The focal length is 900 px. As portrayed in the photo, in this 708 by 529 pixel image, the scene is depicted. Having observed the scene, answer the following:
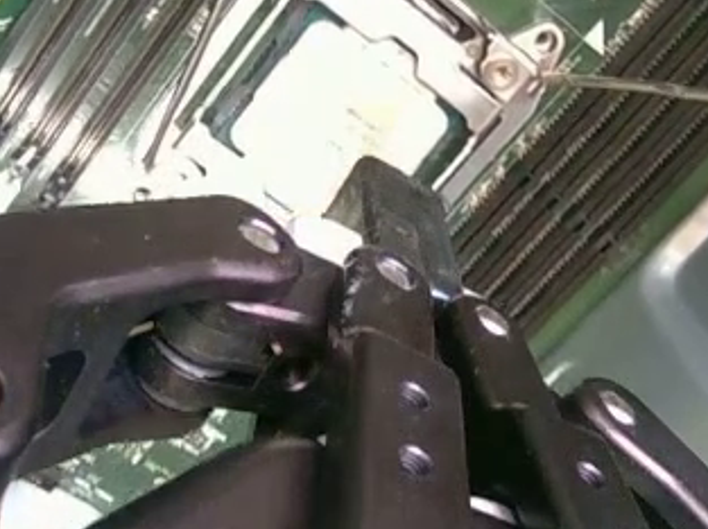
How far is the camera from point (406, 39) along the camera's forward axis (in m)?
0.215

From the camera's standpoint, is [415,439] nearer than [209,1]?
Yes

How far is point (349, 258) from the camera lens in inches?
5.25

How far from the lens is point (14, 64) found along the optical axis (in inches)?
8.46

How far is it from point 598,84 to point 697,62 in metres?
0.026

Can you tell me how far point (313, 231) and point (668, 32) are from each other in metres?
0.129

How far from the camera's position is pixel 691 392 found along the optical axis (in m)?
0.212

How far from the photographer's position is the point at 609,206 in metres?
0.243

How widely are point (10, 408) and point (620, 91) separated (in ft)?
0.634

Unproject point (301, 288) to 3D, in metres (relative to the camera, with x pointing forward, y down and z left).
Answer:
(0.124, 0.003, 0.007)

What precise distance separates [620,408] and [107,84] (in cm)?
15.0

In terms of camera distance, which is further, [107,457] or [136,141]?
[107,457]

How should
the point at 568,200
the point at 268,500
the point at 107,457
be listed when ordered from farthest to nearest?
1. the point at 107,457
2. the point at 568,200
3. the point at 268,500

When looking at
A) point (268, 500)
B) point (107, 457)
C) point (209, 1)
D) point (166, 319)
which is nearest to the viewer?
point (268, 500)

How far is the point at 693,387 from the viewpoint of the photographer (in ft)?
0.696

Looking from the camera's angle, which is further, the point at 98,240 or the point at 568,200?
the point at 568,200

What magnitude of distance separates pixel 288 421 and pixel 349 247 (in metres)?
0.037

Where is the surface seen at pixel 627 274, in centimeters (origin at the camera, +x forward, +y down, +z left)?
(25.5, 0.3, -7.7)

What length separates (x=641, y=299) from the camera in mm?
246

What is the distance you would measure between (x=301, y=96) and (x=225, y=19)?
0.026m

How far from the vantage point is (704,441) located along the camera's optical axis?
0.199 metres

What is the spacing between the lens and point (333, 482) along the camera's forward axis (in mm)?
81

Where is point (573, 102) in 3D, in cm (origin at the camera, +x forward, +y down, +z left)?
(23.2, -4.2, -5.6)
